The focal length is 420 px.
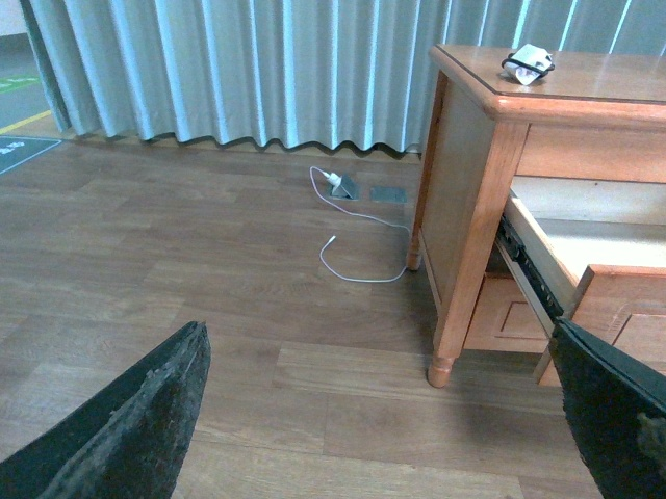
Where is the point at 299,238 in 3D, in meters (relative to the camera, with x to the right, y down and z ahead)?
(-0.091, -0.048, 1.140)

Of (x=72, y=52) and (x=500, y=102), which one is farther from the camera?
(x=72, y=52)

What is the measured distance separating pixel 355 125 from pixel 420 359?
1082 mm

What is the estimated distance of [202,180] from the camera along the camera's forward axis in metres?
1.423

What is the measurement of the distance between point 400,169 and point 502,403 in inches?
40.53

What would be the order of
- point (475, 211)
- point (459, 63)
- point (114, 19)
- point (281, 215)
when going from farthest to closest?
point (114, 19)
point (281, 215)
point (459, 63)
point (475, 211)

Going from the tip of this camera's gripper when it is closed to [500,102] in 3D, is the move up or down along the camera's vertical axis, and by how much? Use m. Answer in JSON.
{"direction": "up", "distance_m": 0.180}

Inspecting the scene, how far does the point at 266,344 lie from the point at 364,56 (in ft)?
3.658

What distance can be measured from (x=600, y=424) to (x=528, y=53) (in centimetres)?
49.6

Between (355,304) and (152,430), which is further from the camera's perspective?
(355,304)

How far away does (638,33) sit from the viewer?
1.300 metres

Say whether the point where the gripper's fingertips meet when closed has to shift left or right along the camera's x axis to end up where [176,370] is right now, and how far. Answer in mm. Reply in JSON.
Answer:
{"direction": "left", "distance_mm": 40}

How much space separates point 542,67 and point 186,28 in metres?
1.375

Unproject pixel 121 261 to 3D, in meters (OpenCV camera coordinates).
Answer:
(-0.523, 0.014, 1.023)

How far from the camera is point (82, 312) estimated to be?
0.874 m

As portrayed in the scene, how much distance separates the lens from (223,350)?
0.800 meters

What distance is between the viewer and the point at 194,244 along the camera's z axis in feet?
3.594

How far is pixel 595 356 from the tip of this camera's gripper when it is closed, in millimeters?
47

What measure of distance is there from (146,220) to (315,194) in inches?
20.49

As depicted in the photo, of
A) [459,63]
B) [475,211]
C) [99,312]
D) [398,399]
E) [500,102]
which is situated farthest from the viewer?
[99,312]

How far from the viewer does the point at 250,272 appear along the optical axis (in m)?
1.005

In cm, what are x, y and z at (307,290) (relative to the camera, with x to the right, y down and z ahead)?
(-5.8, 8.0, 96.1)

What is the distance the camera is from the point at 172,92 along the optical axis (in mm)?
1547

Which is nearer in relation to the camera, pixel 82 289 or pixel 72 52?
pixel 82 289

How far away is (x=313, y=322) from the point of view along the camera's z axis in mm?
874

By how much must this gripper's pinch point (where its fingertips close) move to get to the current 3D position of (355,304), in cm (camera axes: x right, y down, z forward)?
(4.1, 8.9, 82.4)

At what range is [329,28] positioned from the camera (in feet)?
4.635
